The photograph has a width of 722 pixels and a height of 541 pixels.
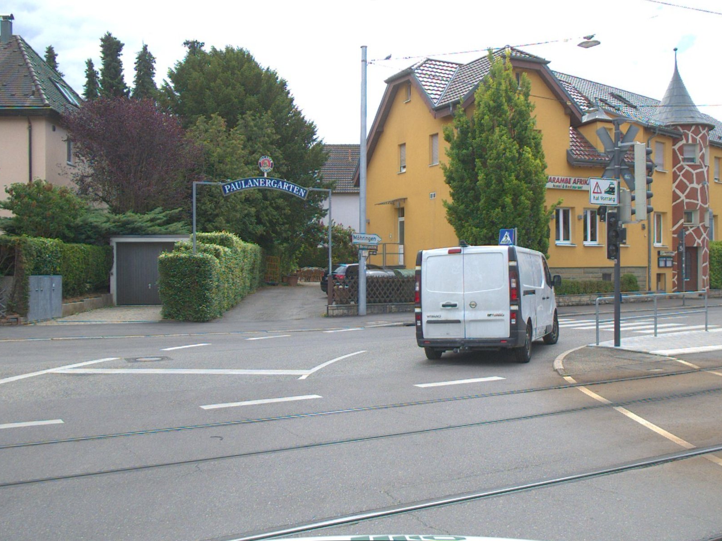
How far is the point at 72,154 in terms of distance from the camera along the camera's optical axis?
33.4 meters

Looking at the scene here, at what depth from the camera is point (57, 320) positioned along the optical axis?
21.7 metres

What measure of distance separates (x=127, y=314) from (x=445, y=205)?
1260cm

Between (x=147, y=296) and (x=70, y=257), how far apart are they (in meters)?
4.11

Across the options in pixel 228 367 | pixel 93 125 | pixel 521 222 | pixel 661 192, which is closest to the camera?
pixel 228 367

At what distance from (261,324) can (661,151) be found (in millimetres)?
23126

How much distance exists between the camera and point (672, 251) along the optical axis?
35.2m

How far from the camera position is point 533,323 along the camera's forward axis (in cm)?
1306

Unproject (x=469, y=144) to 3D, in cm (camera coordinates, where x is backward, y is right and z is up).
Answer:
(-2833, 421, 469)

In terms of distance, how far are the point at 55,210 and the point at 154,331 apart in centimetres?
669

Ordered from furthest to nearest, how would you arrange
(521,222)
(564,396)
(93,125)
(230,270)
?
(93,125), (521,222), (230,270), (564,396)

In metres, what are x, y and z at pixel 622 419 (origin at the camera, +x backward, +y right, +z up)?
(-7.43, 2.68, -1.46)

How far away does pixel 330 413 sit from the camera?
8.05 metres

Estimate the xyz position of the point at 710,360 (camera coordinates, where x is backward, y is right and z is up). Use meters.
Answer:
(-12.34, 5.95, -1.47)

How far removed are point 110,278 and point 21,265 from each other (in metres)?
6.53

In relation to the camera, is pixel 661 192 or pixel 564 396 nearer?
pixel 564 396

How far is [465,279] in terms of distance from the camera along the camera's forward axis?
39.2 feet

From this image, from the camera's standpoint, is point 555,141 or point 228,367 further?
point 555,141

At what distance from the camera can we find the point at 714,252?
121ft

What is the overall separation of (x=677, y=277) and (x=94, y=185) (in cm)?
2716

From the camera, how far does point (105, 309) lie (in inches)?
973

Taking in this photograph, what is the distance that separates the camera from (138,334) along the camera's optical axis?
62.0ft

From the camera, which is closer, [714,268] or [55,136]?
[55,136]
